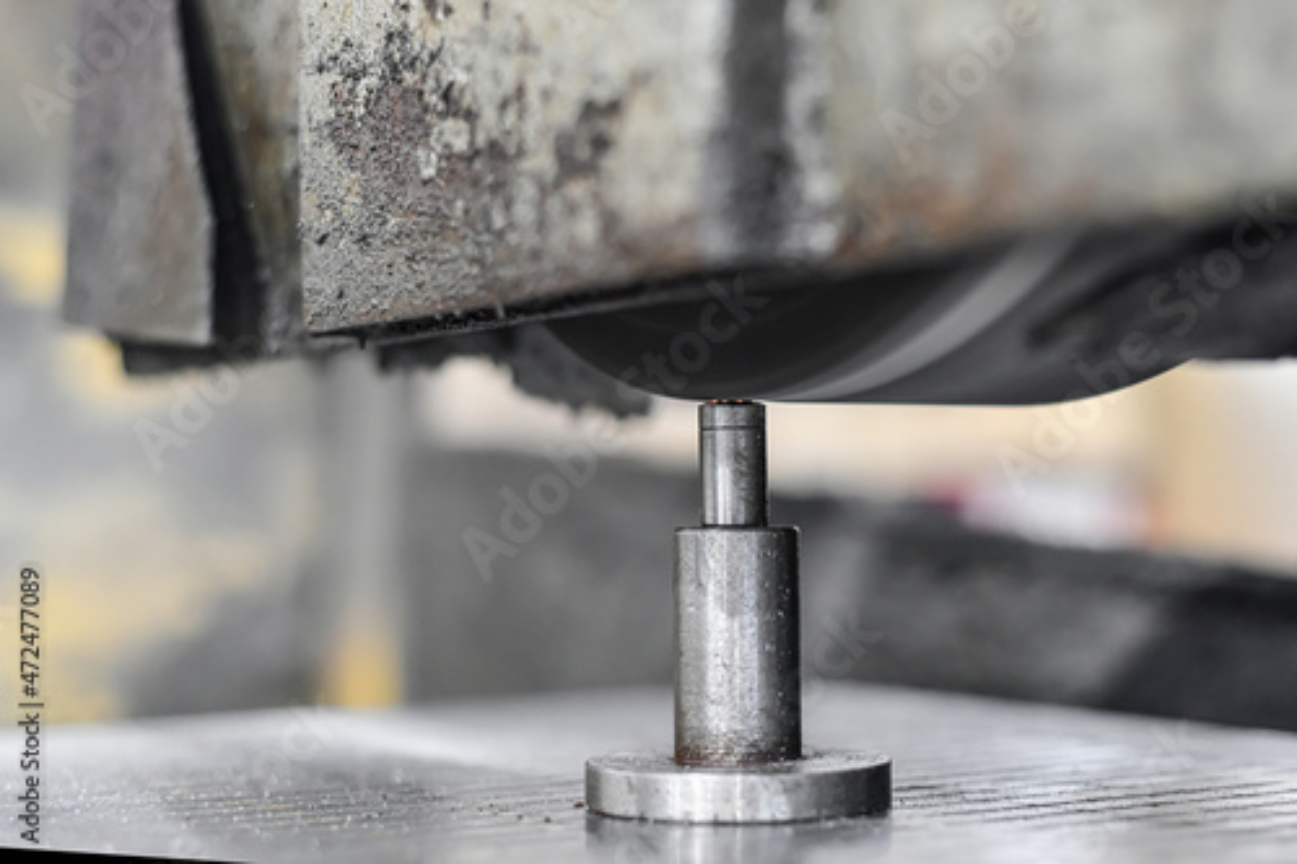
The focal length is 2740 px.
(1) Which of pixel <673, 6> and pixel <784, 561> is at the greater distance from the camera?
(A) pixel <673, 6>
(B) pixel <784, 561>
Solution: B
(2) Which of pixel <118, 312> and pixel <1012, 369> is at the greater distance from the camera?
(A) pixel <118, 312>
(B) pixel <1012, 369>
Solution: A
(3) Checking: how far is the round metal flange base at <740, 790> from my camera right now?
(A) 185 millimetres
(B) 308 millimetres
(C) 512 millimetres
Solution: C
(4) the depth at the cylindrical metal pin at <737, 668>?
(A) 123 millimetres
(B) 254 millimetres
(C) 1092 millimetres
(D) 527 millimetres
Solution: D
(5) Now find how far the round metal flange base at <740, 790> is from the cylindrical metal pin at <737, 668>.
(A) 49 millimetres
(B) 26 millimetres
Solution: B
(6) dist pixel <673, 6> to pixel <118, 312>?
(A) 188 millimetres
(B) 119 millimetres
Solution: A
